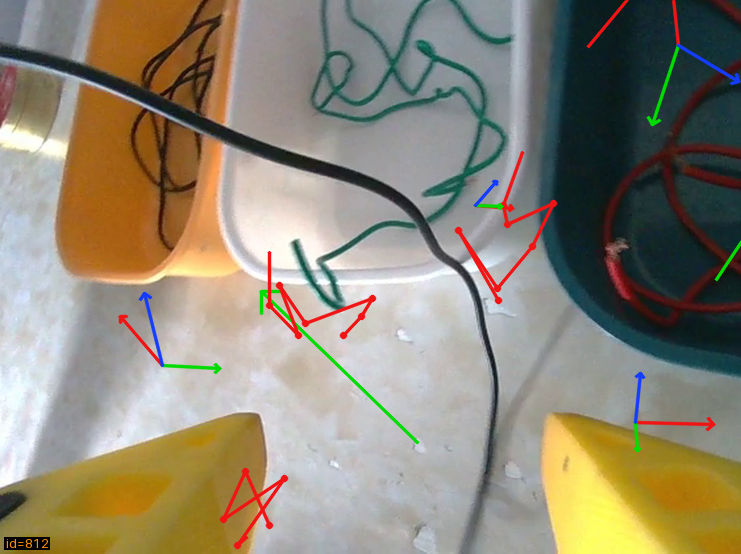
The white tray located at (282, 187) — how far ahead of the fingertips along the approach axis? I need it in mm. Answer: approximately 208 mm
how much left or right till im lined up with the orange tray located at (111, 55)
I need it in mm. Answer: 215 mm to the left
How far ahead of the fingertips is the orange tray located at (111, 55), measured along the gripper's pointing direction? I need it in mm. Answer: approximately 338 mm
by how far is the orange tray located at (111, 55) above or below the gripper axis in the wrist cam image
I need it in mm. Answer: 33 mm up
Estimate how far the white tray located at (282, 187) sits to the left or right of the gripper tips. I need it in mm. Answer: 66 mm to the left
